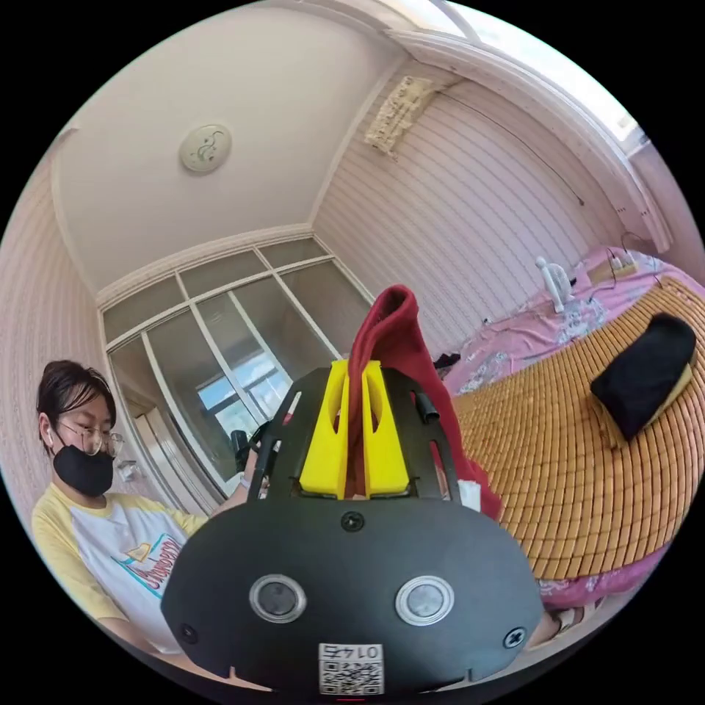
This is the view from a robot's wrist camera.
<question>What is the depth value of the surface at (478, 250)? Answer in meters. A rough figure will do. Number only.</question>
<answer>1.7</answer>
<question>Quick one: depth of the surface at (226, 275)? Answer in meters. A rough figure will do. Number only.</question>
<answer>2.4</answer>
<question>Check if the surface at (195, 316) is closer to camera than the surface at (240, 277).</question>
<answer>yes</answer>
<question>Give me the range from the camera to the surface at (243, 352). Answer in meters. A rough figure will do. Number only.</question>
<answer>2.2</answer>
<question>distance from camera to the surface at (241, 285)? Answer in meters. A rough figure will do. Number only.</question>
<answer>2.5</answer>
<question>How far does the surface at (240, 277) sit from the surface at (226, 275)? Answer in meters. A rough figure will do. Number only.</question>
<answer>0.2</answer>
